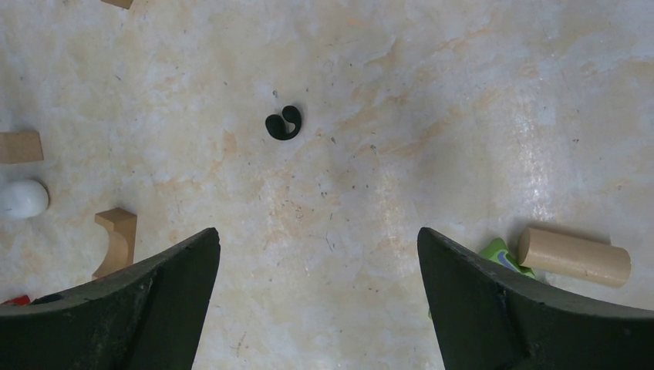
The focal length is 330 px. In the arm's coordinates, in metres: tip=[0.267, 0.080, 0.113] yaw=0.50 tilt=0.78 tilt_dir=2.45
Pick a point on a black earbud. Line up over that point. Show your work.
Black earbud: at (275, 125)
Spot straight below the gripper: (368, 194)
Error right in the picture ~ -0.067 m
Error up in the picture ~ 0.049 m
Picture right, in the arm's axes = (cos(yaw), sin(yaw)) = (cos(0.50), sin(0.50)) = (0.878, 0.479)
Picture up, in the arm's axes = (-sin(yaw), cos(yaw)) = (-0.479, 0.878)
Move = error right * picture right + error up * picture up = -0.067 * (0.878, 0.479) + 0.049 * (-0.479, 0.878) = (-0.082, 0.011) m
Goal = tip + move = (0.267, 0.080) + (-0.082, 0.011) = (0.185, 0.091) m
Length of the move = sqrt((-0.082)**2 + 0.011**2) = 0.083 m
Lined up to begin with (within 0.02 m)? 0.083 >= 0.02, so no
